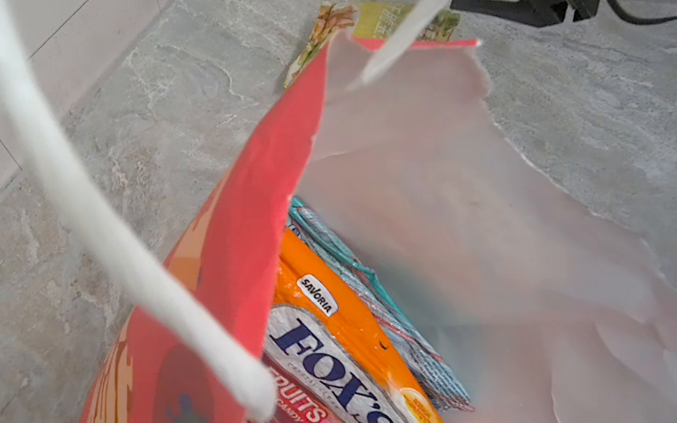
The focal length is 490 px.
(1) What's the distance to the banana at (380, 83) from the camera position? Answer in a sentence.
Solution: I can't spot any banana.
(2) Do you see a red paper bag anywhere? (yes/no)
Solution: yes
